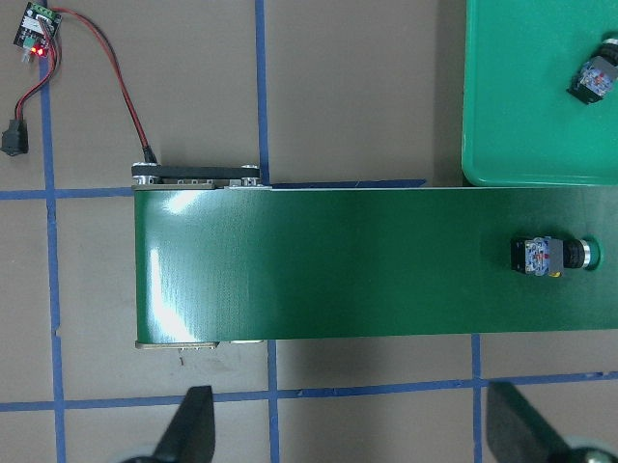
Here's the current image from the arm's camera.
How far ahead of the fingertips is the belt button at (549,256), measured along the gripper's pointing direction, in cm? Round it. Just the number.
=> 28
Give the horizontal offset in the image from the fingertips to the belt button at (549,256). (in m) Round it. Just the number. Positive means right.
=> 0.22
